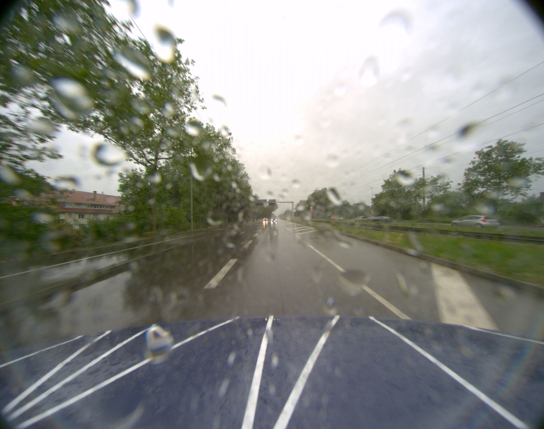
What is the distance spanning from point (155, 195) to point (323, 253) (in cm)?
1554

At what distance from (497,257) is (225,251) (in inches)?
372

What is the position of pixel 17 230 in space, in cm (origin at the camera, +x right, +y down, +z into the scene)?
(-935, 60, 715)

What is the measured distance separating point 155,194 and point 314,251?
1505cm

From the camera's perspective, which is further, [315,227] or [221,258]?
[315,227]

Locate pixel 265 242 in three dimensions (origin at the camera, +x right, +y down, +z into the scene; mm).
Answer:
(-426, 1808, 12602)

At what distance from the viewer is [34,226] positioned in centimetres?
708

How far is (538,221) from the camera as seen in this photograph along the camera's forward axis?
22.4 m

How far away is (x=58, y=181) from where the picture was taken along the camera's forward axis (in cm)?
777

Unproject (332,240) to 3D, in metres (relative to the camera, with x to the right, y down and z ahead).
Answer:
(3.79, 1.65, 12.26)

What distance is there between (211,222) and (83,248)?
21.3 metres

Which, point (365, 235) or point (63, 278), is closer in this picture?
point (63, 278)

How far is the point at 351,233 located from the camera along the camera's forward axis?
13905 mm

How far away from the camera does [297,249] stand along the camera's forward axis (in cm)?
974

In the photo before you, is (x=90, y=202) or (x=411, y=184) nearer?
(x=411, y=184)

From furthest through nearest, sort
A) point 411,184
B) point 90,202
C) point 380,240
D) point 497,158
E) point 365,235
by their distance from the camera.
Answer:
1. point 90,202
2. point 411,184
3. point 497,158
4. point 365,235
5. point 380,240

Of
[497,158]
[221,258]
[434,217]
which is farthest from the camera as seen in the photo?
[434,217]

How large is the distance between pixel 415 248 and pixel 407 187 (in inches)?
1981

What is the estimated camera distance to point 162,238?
50.1ft

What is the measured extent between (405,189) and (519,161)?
81.4 ft

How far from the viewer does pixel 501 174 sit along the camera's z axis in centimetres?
2453

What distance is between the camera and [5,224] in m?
6.64

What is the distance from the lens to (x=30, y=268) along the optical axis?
7.13 meters
